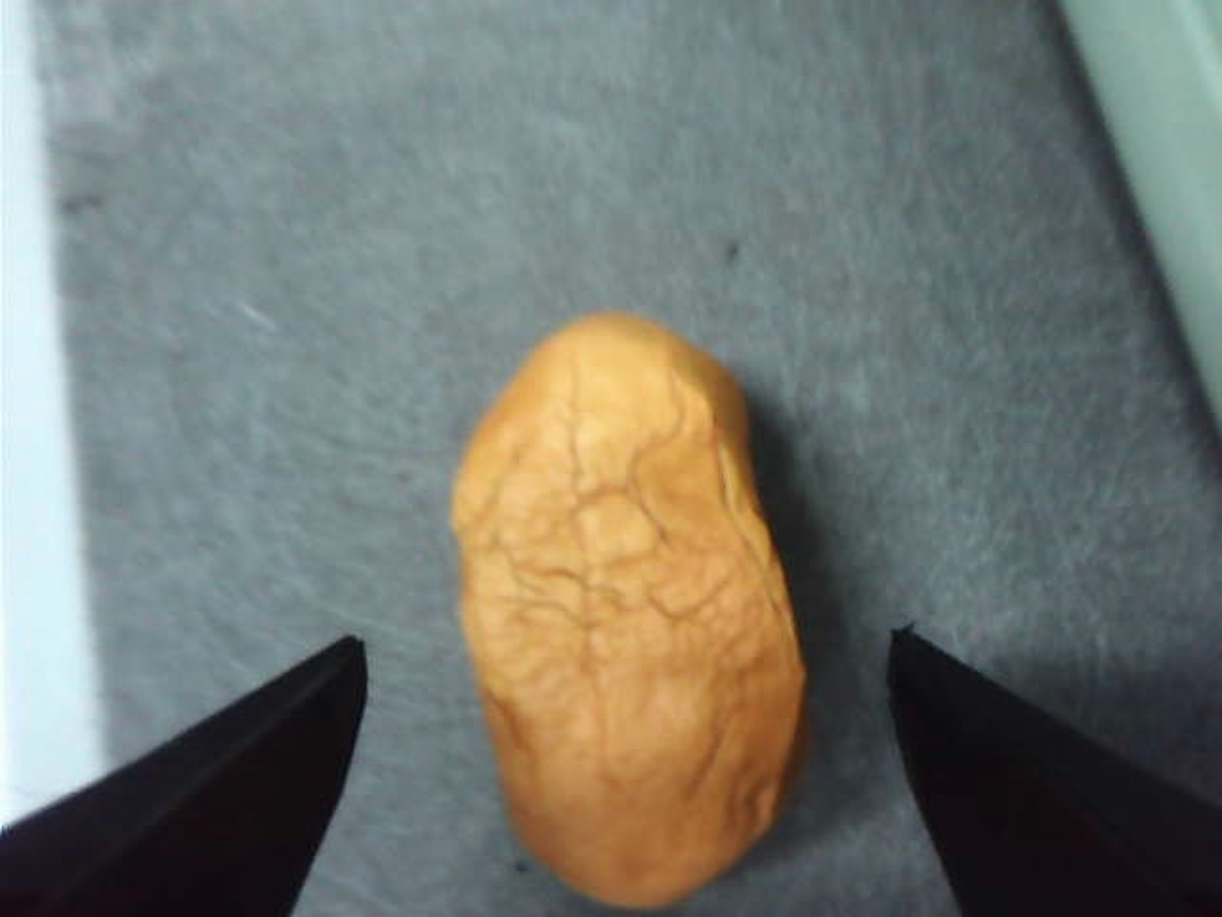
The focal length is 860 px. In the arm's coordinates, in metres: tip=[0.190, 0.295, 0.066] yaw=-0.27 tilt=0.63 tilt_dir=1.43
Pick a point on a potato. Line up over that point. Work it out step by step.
Potato: at (621, 612)
Going straight down, the gripper lands at: (633, 662)
Offset right in the picture ≈ -0.001 m
Offset up in the picture ≈ 0.006 m
Picture right, in the arm's axes = (cos(yaw), sin(yaw)) = (cos(-0.27), sin(-0.27)) = (0.964, -0.267)
Picture up, in the arm's axes = (-sin(yaw), cos(yaw)) = (0.267, 0.964)
Move = offset right × picture right + offset up × picture up = -0.001 × (0.964, -0.267) + 0.006 × (0.267, 0.964) = (0.001, 0.006) m
New position = tip + move = (0.190, 0.295) + (0.001, 0.006) = (0.191, 0.301) m
Distance to move = √(0.001² + 0.006²) = 0.006 m
Lined up to begin with (within 0.02 m)? 0.006 < 0.02, so yes
